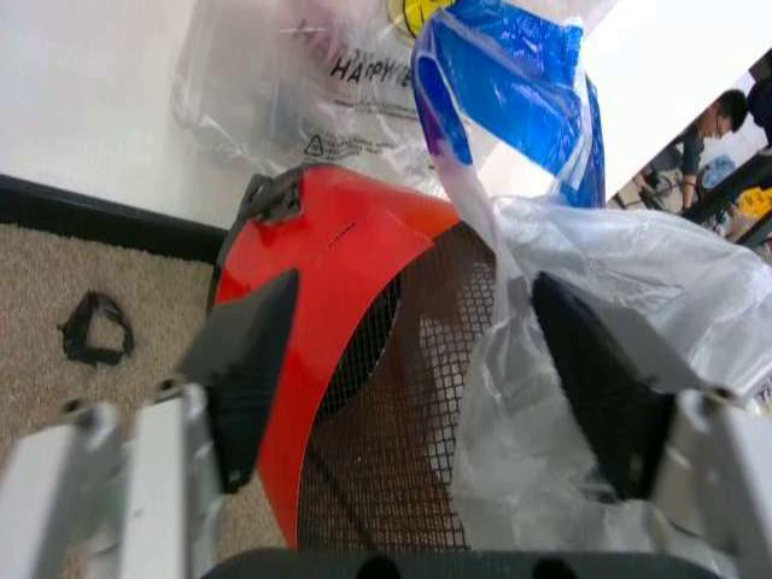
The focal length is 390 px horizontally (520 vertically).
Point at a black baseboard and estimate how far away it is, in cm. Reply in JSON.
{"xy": [33, 205], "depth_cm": 38.7}
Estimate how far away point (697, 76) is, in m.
0.54
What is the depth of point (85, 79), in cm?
32.8
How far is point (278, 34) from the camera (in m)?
0.28
